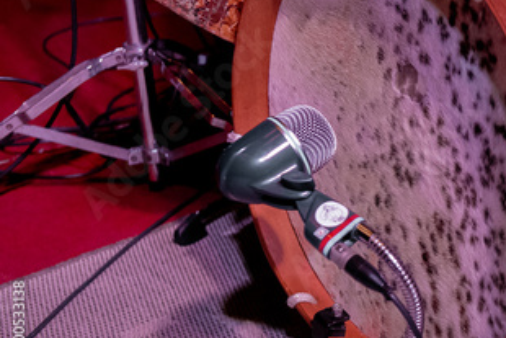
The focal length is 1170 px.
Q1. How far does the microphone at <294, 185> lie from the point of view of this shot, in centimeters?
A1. Around 108.6 centimeters

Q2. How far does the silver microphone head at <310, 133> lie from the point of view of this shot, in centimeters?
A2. Around 114.4 centimeters

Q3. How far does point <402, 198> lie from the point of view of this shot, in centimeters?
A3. Around 128.3 centimeters

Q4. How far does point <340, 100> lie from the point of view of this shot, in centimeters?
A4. Around 133.9 centimeters

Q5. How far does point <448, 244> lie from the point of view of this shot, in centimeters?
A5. Around 123.7 centimeters

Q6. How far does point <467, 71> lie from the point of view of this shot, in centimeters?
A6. Around 114.3 centimeters

